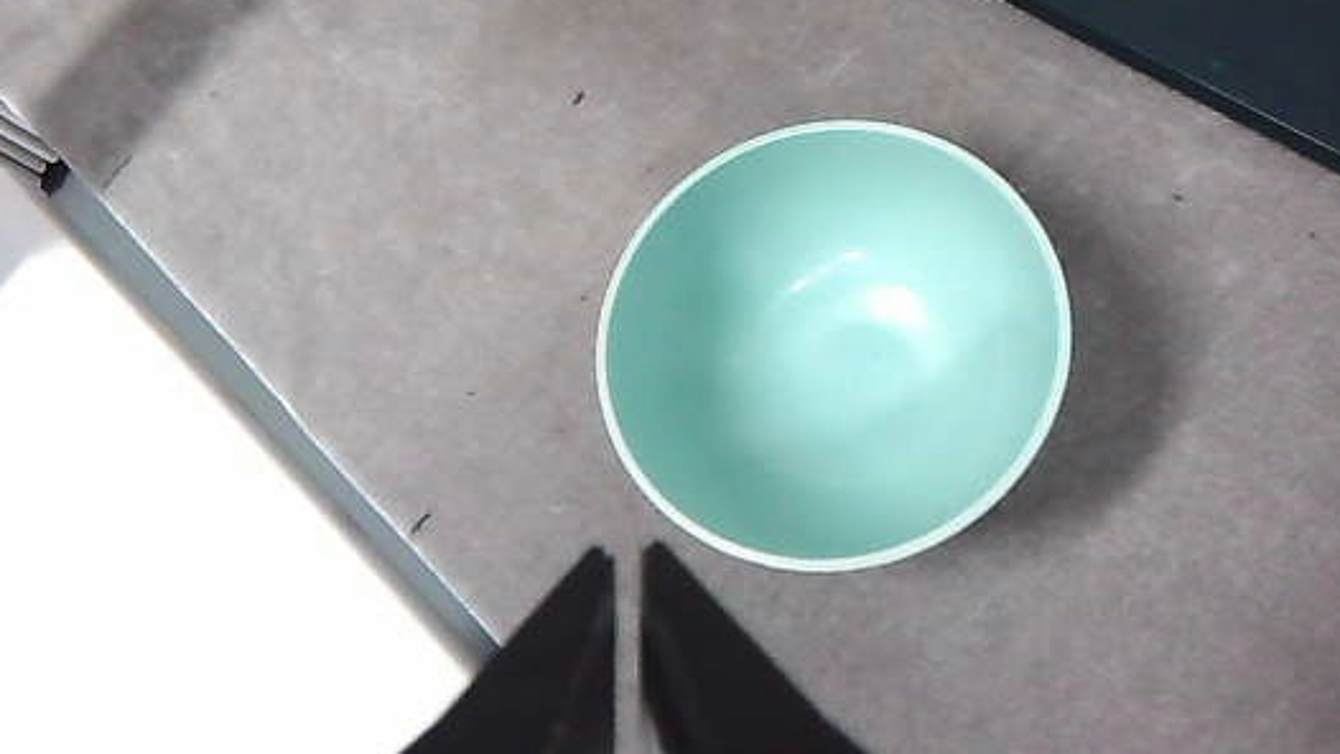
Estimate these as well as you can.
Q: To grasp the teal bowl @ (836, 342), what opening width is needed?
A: about 11.8 centimeters
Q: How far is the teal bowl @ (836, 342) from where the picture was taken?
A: about 34.1 centimeters
